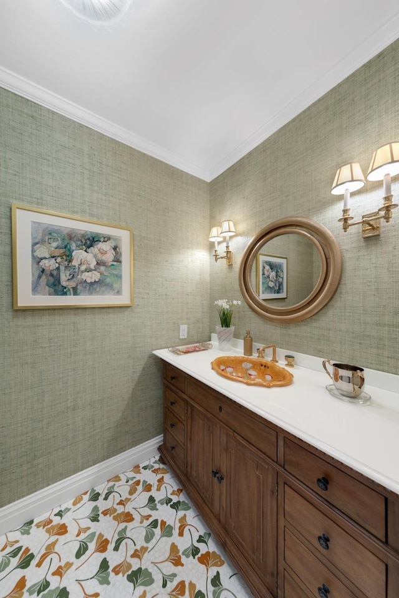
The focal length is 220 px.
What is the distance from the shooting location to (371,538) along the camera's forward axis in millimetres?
639

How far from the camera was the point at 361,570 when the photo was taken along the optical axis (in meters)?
0.67

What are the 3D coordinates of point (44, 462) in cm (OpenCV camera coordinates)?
(-102, 107, 146)

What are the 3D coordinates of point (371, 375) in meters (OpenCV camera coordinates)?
(0.89, 0.40, 1.16)

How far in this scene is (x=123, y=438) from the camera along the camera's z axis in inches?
70.1

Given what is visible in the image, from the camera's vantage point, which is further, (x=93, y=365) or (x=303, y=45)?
(x=93, y=365)

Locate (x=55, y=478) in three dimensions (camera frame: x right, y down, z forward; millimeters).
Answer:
(-967, 1206, 1498)

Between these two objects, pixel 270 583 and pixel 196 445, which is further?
pixel 196 445

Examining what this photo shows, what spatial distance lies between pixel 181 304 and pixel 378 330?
56.9 inches

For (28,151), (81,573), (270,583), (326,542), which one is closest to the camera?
(326,542)

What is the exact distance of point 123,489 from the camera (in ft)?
5.28

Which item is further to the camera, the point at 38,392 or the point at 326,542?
the point at 38,392

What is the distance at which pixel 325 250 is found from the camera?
4.41 ft

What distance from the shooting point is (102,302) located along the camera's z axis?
1651 mm

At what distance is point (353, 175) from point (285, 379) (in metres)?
1.12

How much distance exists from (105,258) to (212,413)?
1292 millimetres

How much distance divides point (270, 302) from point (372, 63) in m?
1.40

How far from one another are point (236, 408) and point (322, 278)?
2.95 feet

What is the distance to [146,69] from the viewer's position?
1.29m

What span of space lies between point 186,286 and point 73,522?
1.81 metres

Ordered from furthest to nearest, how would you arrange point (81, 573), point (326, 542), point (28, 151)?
point (28, 151)
point (81, 573)
point (326, 542)

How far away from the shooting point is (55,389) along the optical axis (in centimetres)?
149

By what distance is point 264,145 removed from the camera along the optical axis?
1.72 meters
